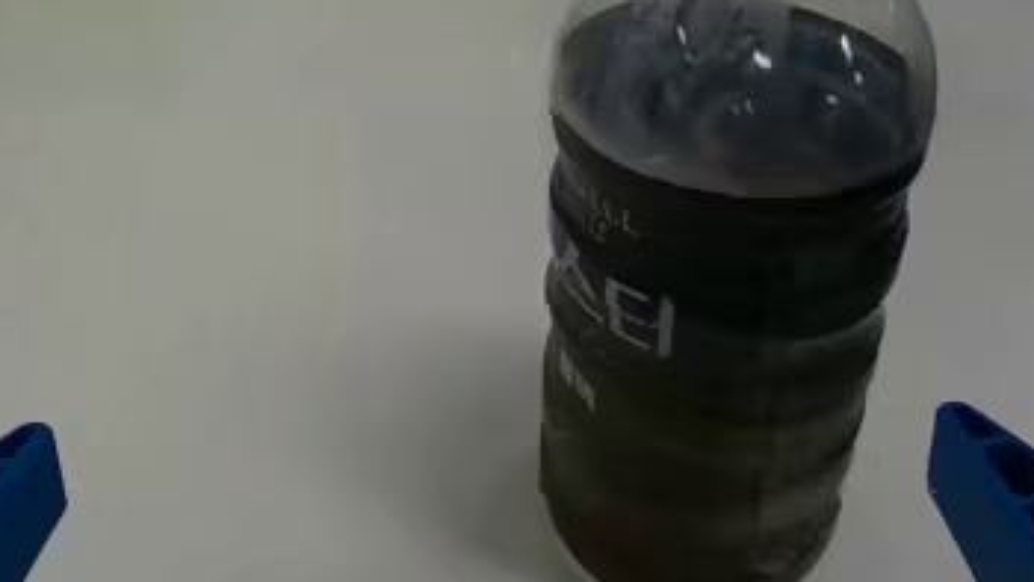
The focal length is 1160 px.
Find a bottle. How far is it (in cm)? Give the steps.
Location: (740, 131)
Opposite edges: (559, 156), (917, 168)
Apparent size = sqrt((917 - 559)**2 + (168 - 156)**2) = 358 px
Real size ~ 6.1 cm
Distance = focal length * real size / apparent size = 1160 * 6.1 / 358 = 19.8 cm
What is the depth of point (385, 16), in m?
0.483
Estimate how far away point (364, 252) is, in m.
0.359
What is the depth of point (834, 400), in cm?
22.0
